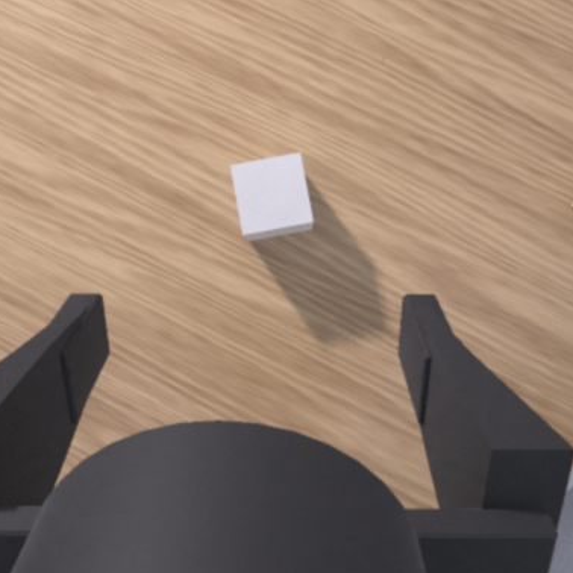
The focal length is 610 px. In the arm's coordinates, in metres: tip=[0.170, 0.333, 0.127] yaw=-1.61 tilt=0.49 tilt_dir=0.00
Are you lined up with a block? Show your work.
Block: pixel (272, 196)
Spot straight below the gripper: (270, 313)
Error right in the picture ≈ 0.001 m
Error up in the picture ≈ 0.048 m
Picture right, in the arm's axes = (cos(yaw), sin(yaw)) = (cos(-1.61), sin(-1.61)) = (-0.039, -0.999)
Picture up, in the arm's axes = (-sin(yaw), cos(yaw)) = (0.999, -0.039)
Move = error right · picture right + error up · picture up = 0.001 · (-0.039, -0.999) + 0.048 · (0.999, -0.039) = (0.048, -0.003) m
Target = tip + move = (0.170, 0.333) + (0.048, -0.003) = (0.218, 0.330) m
Distance to move = √(0.048² + (-0.003)²) = 0.048 m
Lined up (within 0.02 m)? 0.048 ≥ 0.02, so no
